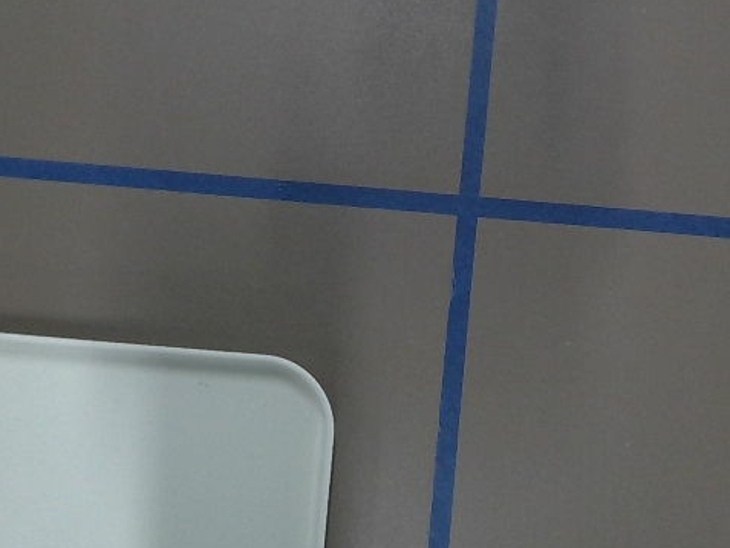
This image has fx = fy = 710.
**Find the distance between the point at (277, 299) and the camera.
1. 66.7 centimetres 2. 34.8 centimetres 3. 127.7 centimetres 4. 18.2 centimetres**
2

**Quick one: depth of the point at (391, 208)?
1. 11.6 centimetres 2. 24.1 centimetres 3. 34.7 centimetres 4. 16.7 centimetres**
3

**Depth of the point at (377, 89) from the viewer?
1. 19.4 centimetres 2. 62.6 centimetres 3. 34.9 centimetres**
3

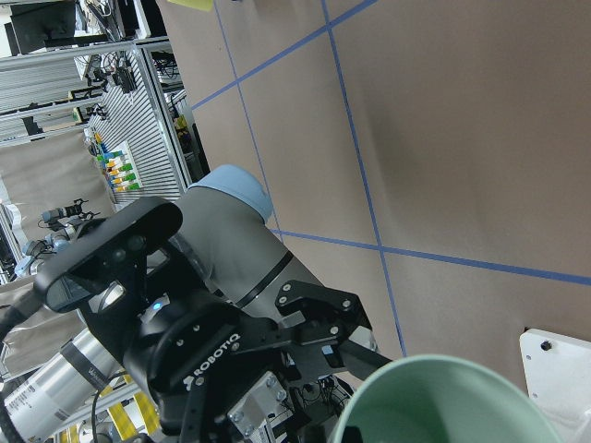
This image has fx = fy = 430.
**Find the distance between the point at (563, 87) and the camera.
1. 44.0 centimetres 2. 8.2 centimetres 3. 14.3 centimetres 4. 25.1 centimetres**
1

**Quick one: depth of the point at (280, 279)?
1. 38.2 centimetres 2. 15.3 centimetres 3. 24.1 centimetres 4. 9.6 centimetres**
1

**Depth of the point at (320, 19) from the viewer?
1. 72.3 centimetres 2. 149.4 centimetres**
1

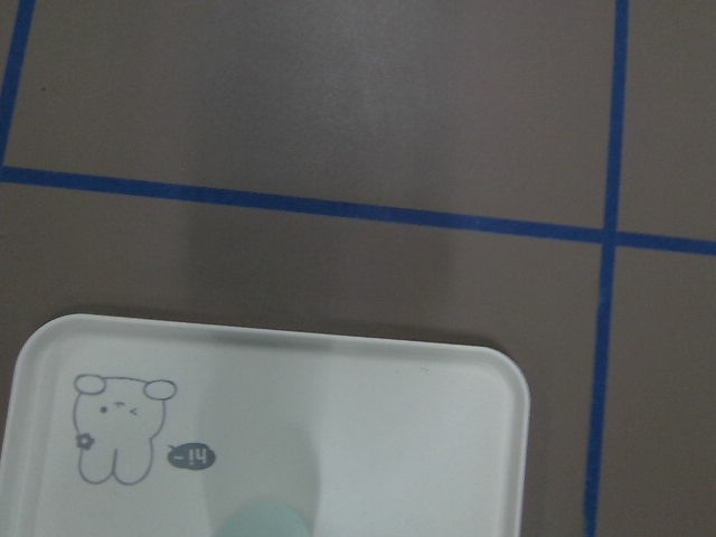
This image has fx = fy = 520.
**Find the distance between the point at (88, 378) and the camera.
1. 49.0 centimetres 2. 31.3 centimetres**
2

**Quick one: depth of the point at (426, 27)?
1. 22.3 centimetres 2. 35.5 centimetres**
2

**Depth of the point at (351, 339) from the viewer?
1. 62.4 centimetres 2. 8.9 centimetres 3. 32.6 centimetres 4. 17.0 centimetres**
3

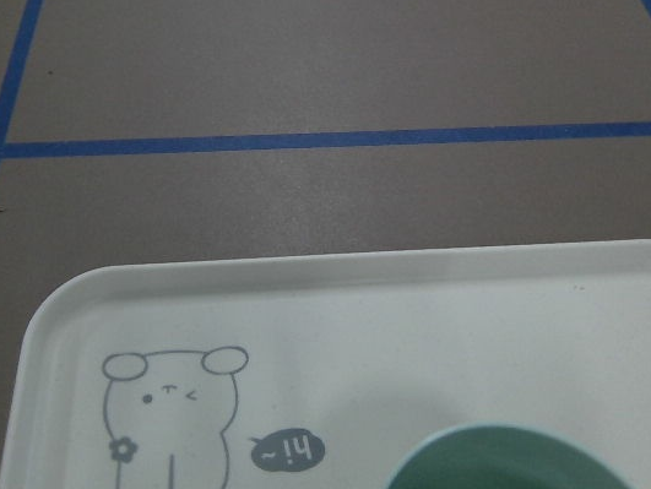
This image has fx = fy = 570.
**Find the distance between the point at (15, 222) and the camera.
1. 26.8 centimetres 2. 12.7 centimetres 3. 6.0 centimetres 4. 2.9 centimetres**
1

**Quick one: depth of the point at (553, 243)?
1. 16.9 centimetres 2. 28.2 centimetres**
2

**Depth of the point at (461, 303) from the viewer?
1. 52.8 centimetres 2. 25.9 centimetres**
2

